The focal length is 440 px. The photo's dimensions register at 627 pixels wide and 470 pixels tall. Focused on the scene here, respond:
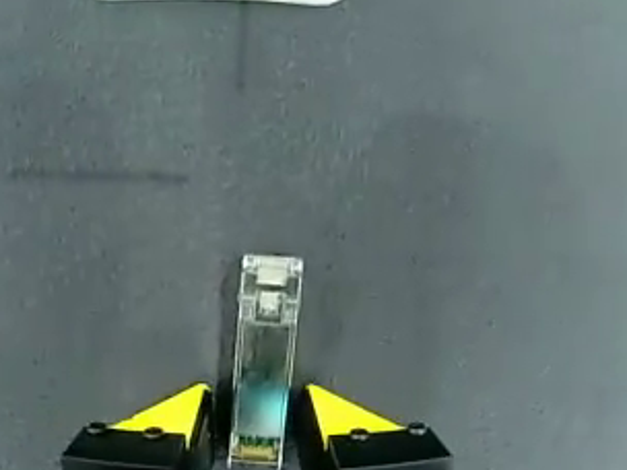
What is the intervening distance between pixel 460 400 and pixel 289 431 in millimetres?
50

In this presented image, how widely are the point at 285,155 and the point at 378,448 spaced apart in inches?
2.92

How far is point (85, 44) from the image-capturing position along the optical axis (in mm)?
104

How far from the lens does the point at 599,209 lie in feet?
0.409

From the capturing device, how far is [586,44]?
0.127 meters

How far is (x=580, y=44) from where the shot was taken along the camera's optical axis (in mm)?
127

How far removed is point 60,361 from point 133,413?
25 mm

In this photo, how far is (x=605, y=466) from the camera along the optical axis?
12.4 cm

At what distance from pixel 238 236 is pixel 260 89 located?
3.9cm

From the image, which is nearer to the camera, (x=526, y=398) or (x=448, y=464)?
(x=448, y=464)

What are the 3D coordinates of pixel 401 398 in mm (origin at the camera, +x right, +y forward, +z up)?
(25, 114, -45)

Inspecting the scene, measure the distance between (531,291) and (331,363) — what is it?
0.211 feet

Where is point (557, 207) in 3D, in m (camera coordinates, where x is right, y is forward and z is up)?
(0.078, 0.122, 0.008)

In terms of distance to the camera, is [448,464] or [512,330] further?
[512,330]

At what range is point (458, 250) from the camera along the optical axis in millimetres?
117

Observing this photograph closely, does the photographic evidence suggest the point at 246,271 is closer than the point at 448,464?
No

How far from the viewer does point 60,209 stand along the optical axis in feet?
0.336

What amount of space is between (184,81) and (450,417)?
121mm

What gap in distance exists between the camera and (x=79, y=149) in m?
0.103

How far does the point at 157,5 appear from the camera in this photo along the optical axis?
4.22 inches

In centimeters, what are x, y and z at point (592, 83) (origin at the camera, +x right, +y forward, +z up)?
(10.3, 12.7, 5.3)
